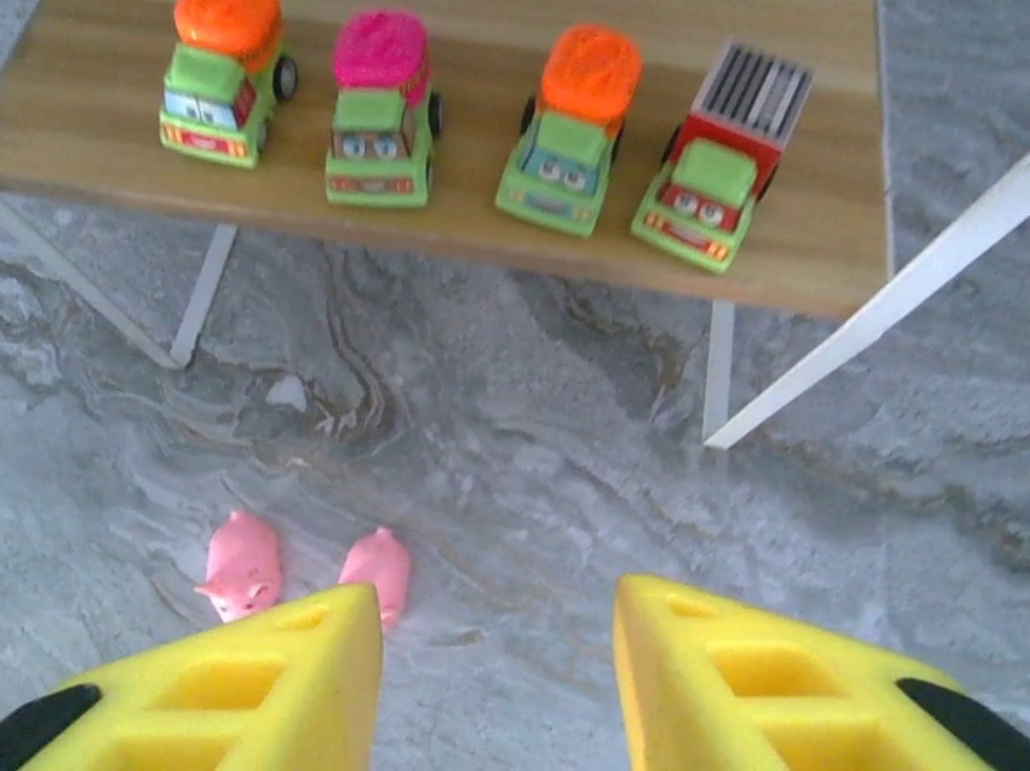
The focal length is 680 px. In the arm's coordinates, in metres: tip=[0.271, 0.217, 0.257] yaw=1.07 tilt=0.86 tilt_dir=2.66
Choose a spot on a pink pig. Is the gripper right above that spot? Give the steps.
Pink pig: pixel (242, 584)
Spot straight below the gripper: (510, 644)
Gap right in the image ≈ -0.116 m
Gap up in the image ≈ 0.026 m
Image right, in the arm's axes = (cos(yaw), sin(yaw)) = (cos(1.07), sin(1.07)) = (0.480, 0.877)
Image up, in the arm's axes = (-sin(yaw), cos(yaw)) = (-0.877, 0.480)
Move = gap right · image right + gap up · image up = -0.116 · (0.480, 0.877) + 0.026 · (-0.877, 0.480) = (-0.078, -0.089) m
New position = tip + move = (0.271, 0.217) + (-0.078, -0.089) = (0.193, 0.128) m
Distance to move = √((-0.078)² + (-0.089)²) = 0.118 m
Lined up (within 0.02 m)? 0.118 ≥ 0.02, so no
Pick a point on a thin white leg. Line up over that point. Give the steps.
Thin white leg: pixel (1011, 202)
Spot straight below the gripper: (510, 644)
Gap right in the image ≈ 0.109 m
Gap up in the image ≈ 0.079 m
Image right, in the arm's axes = (cos(yaw), sin(yaw)) = (cos(1.07), sin(1.07)) = (0.480, 0.877)
Image up, in the arm's axes = (-sin(yaw), cos(yaw)) = (-0.877, 0.480)
Move = gap right · image right + gap up · image up = 0.109 · (0.480, 0.877) + 0.079 · (-0.877, 0.480) = (-0.017, 0.134) m
New position = tip + move = (0.271, 0.217) + (-0.017, 0.134) = (0.254, 0.351) m
Distance to move = √((-0.017)² + 0.134²) = 0.135 m
Already lined up (within 0.02 m)? 0.135 ≥ 0.02, so no
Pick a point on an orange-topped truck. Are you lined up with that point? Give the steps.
Orange-topped truck: pixel (570, 129)
Spot straight below the gripper: (510, 644)
Gap right in the image ≈ 0.021 m
Gap up in the image ≈ 0.122 m
Image right, in the arm's axes = (cos(yaw), sin(yaw)) = (cos(1.07), sin(1.07)) = (0.480, 0.877)
Image up, in the arm's axes = (-sin(yaw), cos(yaw)) = (-0.877, 0.480)
Move = gap right · image right + gap up · image up = 0.021 · (0.480, 0.877) + 0.122 · (-0.877, 0.480) = (-0.097, 0.077) m
New position = tip + move = (0.271, 0.217) + (-0.097, 0.077) = (0.174, 0.294) m
Distance to move = √((-0.097)² + 0.077²) = 0.124 m
Lined up (within 0.02 m)? 0.124 ≥ 0.02, so no
